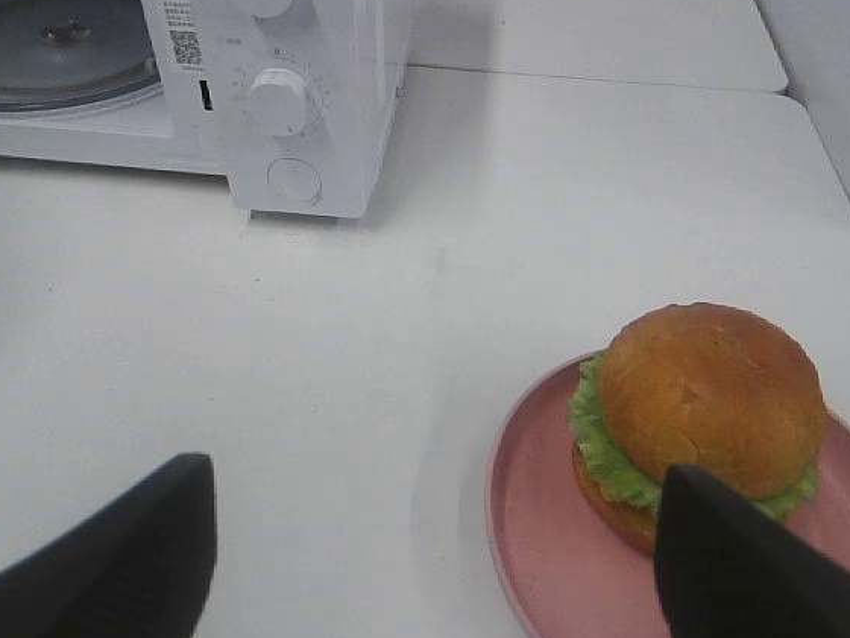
[request] Was the camera aimed too far left to have the pink plate at column 577, row 585 centred?
[reply] yes
[request] Poking the pink plate at column 577, row 585 so it moves toward the image's vertical centre line: right or left side?
[reply] right
